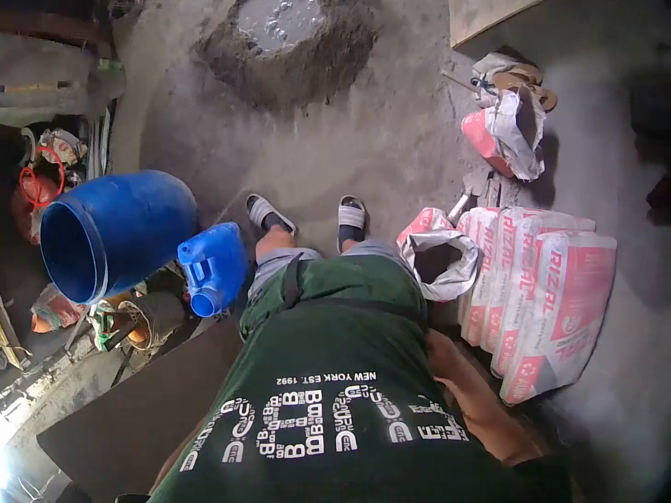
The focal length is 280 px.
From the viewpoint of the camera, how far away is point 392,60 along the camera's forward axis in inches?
42.07

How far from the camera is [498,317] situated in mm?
879

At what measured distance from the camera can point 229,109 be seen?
1162 millimetres

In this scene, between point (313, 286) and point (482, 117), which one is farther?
point (482, 117)

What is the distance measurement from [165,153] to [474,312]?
1.681 metres

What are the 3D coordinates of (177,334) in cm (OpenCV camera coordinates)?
(-92.9, 51.0, 145.7)

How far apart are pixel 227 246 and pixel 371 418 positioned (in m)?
1.062

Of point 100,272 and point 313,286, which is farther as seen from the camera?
point 100,272

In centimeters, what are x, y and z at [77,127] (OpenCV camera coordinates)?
(-154.8, -75.7, 105.1)

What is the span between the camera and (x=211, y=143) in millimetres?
1241

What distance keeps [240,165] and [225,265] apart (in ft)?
1.662

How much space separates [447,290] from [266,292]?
0.728 m

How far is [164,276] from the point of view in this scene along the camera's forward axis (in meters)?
1.414

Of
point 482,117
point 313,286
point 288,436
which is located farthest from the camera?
point 482,117

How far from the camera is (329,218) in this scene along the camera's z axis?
52.77 inches

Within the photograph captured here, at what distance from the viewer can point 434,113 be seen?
1.153 metres

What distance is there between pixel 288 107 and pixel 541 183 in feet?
4.316

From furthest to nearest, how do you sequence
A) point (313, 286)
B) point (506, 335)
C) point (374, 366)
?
point (506, 335) → point (313, 286) → point (374, 366)

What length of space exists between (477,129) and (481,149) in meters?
0.102

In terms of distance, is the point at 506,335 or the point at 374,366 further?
the point at 506,335

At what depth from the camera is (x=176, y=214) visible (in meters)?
1.095

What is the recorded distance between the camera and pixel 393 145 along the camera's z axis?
47.31 inches

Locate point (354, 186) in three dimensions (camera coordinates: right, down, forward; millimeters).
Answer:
(90, -295, 1281)
